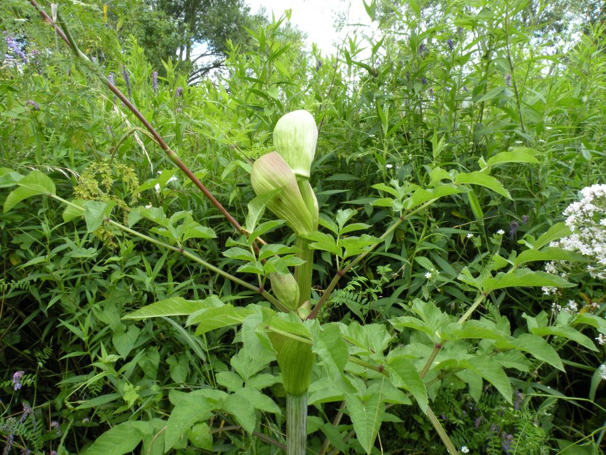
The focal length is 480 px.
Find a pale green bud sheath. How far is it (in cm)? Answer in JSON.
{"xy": [288, 195], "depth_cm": 53.7}
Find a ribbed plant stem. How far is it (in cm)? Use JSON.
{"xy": [304, 270], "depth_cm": 55.5}
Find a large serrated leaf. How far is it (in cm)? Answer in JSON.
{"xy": [524, 279], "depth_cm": 49.0}
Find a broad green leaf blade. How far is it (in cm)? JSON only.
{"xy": [168, 308], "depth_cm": 46.9}
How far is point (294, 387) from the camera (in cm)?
52.3
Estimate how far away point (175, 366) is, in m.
0.712
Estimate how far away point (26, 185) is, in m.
0.544
